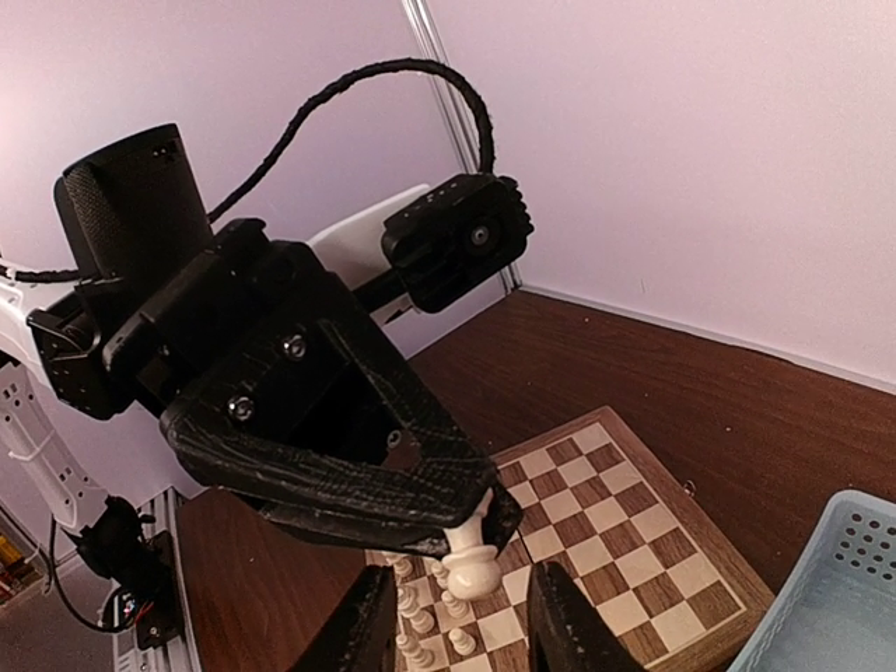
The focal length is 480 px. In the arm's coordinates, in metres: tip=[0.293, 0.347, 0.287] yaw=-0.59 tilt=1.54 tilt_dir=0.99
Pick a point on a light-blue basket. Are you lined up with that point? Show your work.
Light-blue basket: at (804, 623)
Spot straight below the gripper: below the image
Offset right in the image ≈ 0.168 m
Offset up in the image ≈ 0.058 m
Image right, in the arm's axes = (cos(yaw), sin(yaw)) = (cos(-0.59), sin(-0.59)) = (0.831, -0.556)
Image up, in the arm's axes = (-sin(yaw), cos(yaw)) = (0.556, 0.831)
Move = offset right × image right + offset up × image up = 0.168 × (0.831, -0.556) + 0.058 × (0.556, 0.831) = (0.172, -0.045) m
New position = tip + move = (0.293, 0.347) + (0.172, -0.045) = (0.465, 0.302) m
Length of the move = √(0.172² + (-0.045)²) = 0.178 m
Lined up (within 0.02 m)? 0.178 ≥ 0.02, so no
